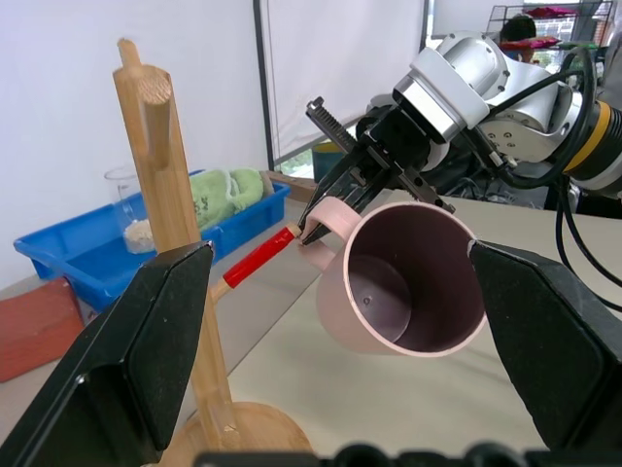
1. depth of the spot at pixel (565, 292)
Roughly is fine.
0.07 metres
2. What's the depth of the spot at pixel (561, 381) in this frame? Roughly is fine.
0.07 metres
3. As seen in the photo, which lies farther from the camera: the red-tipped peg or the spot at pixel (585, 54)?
the spot at pixel (585, 54)
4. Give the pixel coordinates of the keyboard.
I'd need a view that shows the keyboard, and this one doesn't.
